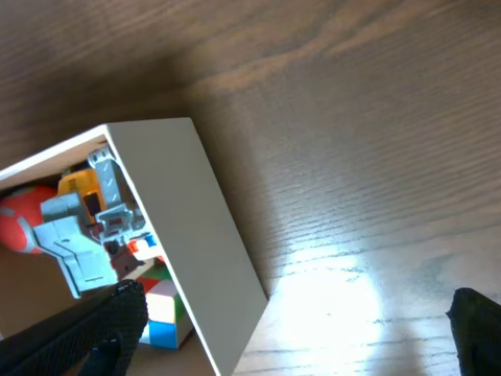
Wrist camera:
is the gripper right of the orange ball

Yes.

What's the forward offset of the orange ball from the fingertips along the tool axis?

157 mm.

